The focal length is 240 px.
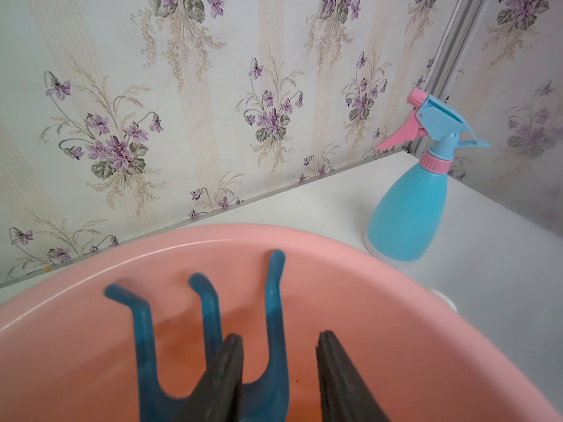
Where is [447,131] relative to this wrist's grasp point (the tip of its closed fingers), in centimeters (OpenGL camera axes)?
(17.6, 12.8, -15.4)

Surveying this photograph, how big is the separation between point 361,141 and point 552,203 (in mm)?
390

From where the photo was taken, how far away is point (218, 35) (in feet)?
0.985

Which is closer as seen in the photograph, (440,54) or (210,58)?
(210,58)

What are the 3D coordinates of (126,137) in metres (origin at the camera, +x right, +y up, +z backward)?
(-0.200, 0.089, -0.305)

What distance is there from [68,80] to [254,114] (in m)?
0.227

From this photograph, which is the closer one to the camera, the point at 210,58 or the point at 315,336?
the point at 315,336

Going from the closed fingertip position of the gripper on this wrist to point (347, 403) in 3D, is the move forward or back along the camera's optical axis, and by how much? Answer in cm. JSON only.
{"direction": "back", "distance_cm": 3.5}

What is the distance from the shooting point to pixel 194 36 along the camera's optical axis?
11.31 inches

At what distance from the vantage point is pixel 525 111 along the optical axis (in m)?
0.468

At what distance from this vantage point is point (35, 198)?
0.288m

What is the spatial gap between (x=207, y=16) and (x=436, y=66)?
522 millimetres

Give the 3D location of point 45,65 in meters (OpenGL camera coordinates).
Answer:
(-0.237, 0.137, -0.237)

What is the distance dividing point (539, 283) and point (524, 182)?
0.272 m

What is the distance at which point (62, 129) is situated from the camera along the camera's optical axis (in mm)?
269

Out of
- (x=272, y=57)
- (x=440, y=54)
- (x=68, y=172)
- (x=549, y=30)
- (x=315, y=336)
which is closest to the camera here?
(x=315, y=336)

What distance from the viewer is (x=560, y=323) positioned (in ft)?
0.962

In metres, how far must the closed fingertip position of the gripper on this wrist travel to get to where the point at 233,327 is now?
0.038

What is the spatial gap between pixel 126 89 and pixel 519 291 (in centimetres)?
56.3

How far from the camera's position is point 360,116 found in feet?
1.692

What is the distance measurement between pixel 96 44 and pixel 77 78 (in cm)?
4.0

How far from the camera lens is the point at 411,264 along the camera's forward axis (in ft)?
1.126

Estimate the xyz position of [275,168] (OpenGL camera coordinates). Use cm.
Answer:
(-1.2, 7.7, -46.1)

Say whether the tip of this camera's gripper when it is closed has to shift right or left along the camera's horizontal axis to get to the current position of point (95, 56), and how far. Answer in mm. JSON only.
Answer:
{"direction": "left", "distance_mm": 200}

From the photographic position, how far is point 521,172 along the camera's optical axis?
0.499 meters

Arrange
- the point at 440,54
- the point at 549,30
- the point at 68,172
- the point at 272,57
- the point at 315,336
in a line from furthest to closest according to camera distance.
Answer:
1. the point at 440,54
2. the point at 549,30
3. the point at 272,57
4. the point at 68,172
5. the point at 315,336

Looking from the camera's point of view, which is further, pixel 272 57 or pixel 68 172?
pixel 272 57
